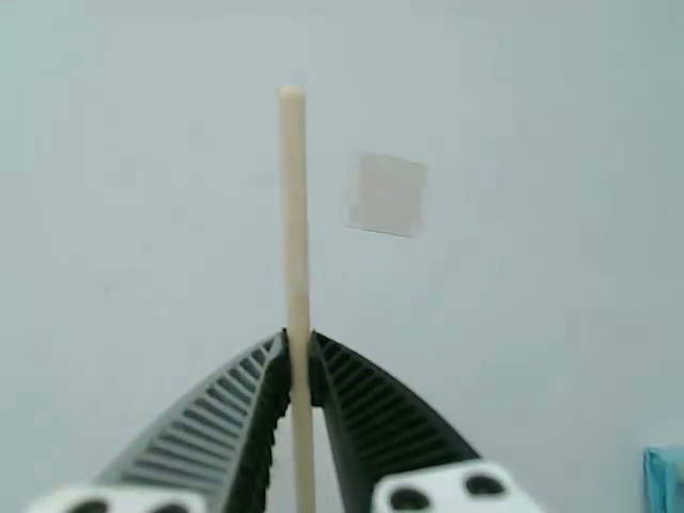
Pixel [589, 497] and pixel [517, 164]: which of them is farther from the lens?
pixel [589, 497]
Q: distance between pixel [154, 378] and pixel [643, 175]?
approx. 41.8 centimetres
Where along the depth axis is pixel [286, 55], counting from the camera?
approx. 31.8 centimetres
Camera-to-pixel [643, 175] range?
approx. 40.6 centimetres
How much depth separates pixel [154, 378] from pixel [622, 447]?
approx. 13.4 centimetres
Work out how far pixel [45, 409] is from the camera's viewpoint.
approx. 31.6 centimetres
